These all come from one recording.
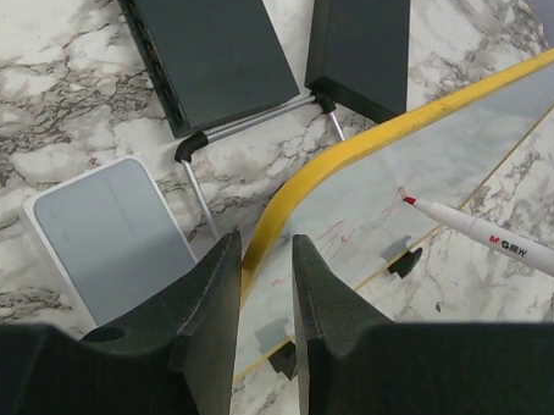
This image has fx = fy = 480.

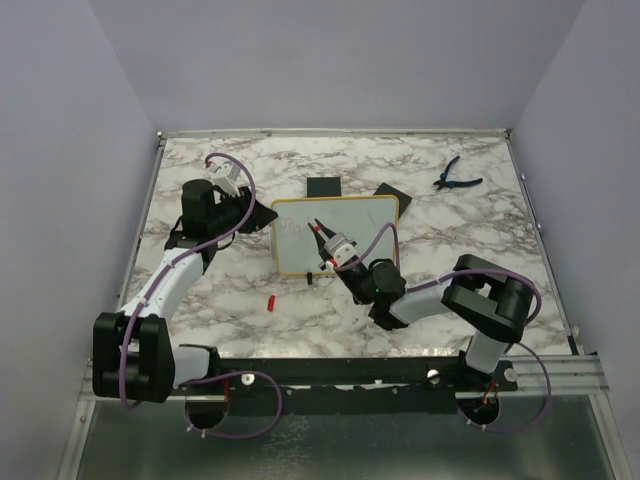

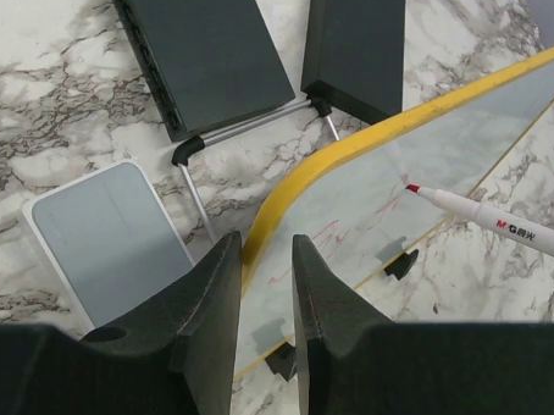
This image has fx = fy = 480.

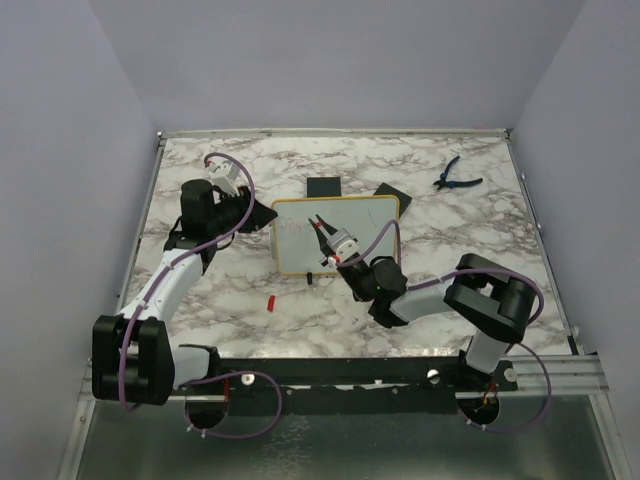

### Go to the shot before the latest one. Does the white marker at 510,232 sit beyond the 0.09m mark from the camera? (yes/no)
Yes.

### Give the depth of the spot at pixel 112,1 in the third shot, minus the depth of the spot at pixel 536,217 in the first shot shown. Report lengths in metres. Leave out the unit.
-0.270

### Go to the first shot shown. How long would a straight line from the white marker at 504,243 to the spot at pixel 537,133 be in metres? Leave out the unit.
0.514

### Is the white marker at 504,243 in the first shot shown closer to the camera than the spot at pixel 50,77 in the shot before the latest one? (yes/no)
Yes.

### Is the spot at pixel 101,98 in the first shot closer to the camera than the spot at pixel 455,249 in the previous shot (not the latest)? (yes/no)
Yes.

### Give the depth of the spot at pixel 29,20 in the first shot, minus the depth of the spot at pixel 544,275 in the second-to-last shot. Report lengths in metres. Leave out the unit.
-0.302

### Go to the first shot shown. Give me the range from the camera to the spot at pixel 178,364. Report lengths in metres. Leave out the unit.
0.068

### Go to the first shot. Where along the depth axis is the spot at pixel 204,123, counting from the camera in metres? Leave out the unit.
0.308

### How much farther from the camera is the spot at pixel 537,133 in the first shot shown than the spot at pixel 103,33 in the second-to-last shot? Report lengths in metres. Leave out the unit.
0.316

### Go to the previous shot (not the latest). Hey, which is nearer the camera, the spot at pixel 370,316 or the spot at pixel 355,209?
spot at pixel 370,316

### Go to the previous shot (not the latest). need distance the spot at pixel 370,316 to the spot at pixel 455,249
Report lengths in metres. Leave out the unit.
0.432

